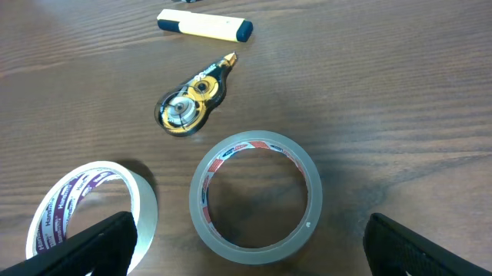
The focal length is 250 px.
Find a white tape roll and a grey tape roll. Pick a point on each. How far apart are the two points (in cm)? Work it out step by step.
White tape roll: pixel (47, 234), depth ~ 19.0 cm
Grey tape roll: pixel (257, 139), depth ~ 19.3 cm
Gap across the image ~ 17.7 cm
Depth gap = 19.3 - 19.0 = 0.3 cm
Total distance = sqrt(gap across the image**2 + depth gap**2) = sqrt(17.7**2 + 0.3**2) = 17.7 cm
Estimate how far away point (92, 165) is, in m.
0.200
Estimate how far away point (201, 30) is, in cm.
27.1
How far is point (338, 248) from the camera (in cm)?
15.8
